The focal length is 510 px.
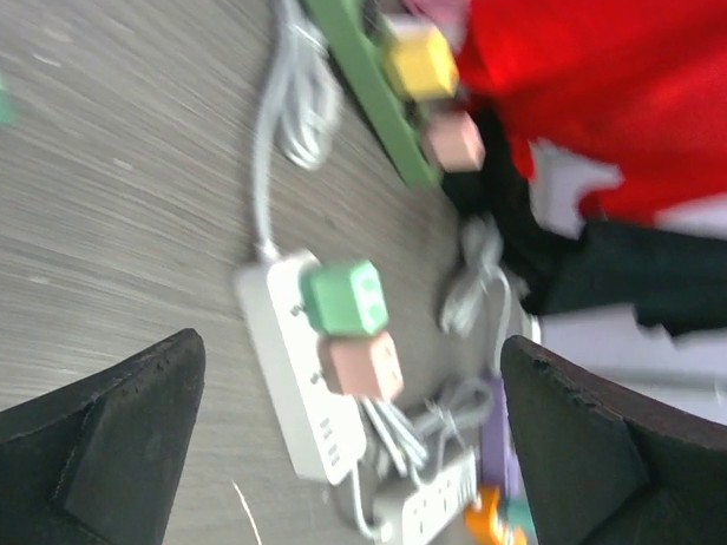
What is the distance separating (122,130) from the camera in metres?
0.258

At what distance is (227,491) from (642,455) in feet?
0.943

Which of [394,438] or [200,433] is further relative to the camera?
[394,438]

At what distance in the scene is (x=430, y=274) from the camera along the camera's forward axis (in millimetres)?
543

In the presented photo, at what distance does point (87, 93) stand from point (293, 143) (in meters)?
0.139

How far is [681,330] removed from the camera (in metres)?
0.754

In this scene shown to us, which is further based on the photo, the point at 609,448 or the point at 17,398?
the point at 17,398

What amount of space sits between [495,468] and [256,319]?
454 millimetres

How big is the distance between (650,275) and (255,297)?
0.311 meters

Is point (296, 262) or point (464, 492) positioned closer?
point (296, 262)

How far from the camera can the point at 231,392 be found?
1.029 ft

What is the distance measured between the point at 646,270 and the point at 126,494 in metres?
0.414

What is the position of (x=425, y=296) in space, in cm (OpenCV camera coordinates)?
(6.4, 2.5, 53.5)

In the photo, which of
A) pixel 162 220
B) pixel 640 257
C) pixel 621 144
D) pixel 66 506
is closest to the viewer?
pixel 66 506

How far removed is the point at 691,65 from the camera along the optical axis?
0.413 metres

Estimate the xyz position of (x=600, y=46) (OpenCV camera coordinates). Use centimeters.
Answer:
(17.7, -16.9, 38.1)

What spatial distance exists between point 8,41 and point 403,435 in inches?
13.72

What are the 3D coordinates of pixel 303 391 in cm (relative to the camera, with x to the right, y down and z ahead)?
(-3.8, 7.5, 32.2)

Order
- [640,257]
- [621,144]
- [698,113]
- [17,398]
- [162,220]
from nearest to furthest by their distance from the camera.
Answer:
[17,398]
[162,220]
[640,257]
[698,113]
[621,144]

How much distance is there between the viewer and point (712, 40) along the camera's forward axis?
38.7cm

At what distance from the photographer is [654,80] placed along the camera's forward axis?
1.431ft

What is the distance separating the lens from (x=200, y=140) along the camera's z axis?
0.299 m

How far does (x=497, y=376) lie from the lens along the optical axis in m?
0.663
